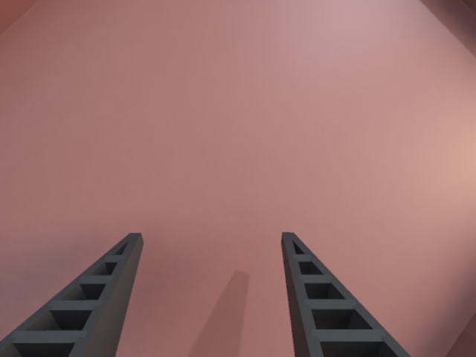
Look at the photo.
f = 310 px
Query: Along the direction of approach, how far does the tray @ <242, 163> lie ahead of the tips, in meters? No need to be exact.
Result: 0.03 meters
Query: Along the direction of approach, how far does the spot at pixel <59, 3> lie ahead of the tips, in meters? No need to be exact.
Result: 0.07 meters
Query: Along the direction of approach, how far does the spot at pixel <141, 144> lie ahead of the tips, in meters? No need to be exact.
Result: 0.03 meters
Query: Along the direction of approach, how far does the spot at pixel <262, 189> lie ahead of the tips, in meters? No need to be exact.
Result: 0.03 meters
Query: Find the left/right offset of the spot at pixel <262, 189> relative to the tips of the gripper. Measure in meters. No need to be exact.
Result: right by 0.02 meters
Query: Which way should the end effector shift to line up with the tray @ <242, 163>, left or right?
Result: right
